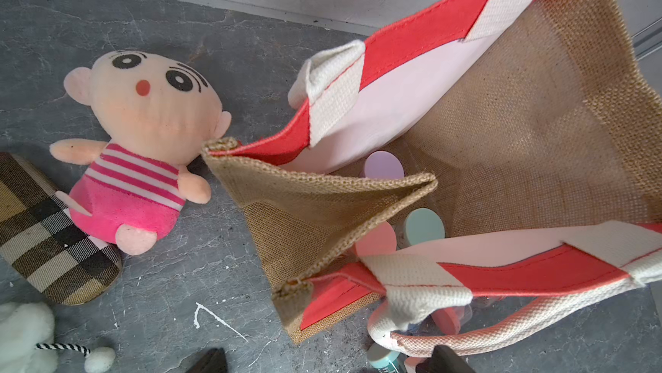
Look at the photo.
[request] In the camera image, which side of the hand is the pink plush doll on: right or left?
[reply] Left
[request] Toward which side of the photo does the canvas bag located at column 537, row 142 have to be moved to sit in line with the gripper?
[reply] Left
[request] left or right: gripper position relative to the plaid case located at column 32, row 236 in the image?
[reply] Right
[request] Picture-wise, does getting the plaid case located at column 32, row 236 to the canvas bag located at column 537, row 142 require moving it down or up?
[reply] Up
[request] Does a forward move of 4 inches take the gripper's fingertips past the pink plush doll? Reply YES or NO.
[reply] NO
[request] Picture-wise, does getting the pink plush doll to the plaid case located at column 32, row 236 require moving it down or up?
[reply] Down
